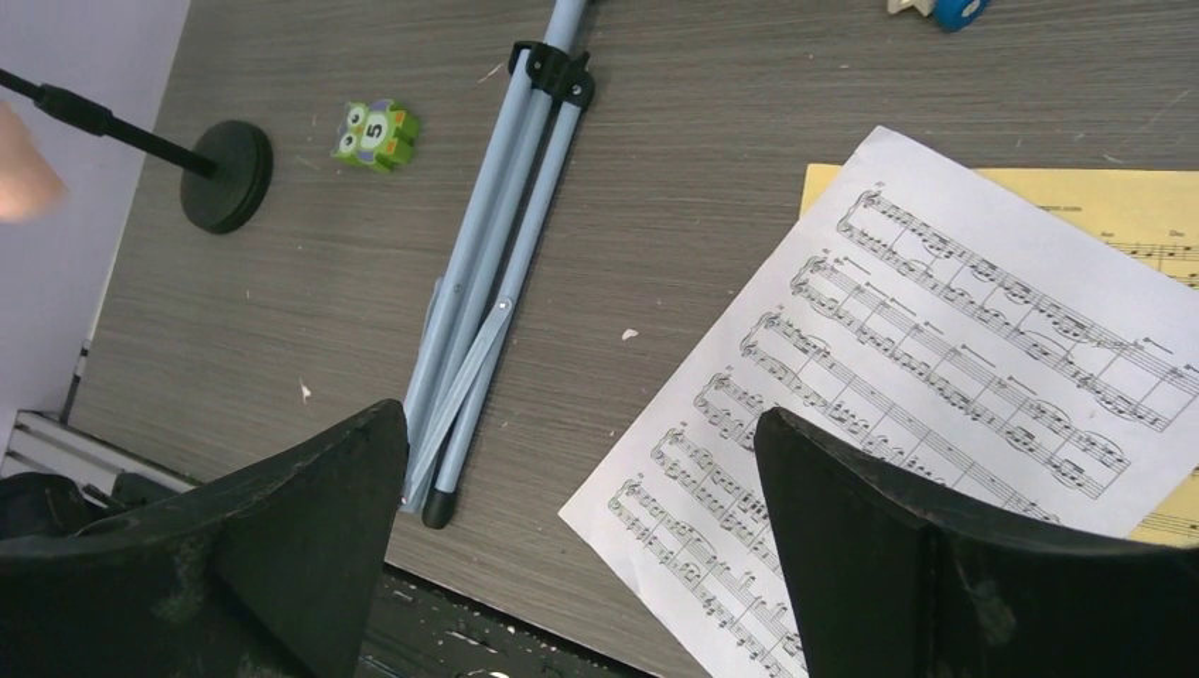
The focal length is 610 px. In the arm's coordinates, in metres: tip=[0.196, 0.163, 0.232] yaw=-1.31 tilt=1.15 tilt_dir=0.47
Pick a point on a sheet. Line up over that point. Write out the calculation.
Sheet: pixel (963, 335)
Spot straight below the gripper: (747, 457)
Offset right in the picture: about 0.113 m
Offset up in the picture: about 0.059 m
Picture right, in the arm's axes = (cos(yaw), sin(yaw)) = (cos(-1.31), sin(-1.31)) = (0.258, -0.966)
Picture up, in the arm's axes = (-sin(yaw), cos(yaw)) = (0.966, 0.258)
Move = offset right * picture right + offset up * picture up = 0.113 * (0.258, -0.966) + 0.059 * (0.966, 0.258) = (0.086, -0.094) m
Goal = tip + move = (0.196, 0.163) + (0.086, -0.094) = (0.282, 0.069) m
Length of the move = sqrt(0.086^2 + (-0.094)^2) = 0.127 m
Lined up before the move (within 0.02 m)? 0.127 >= 0.02, so no
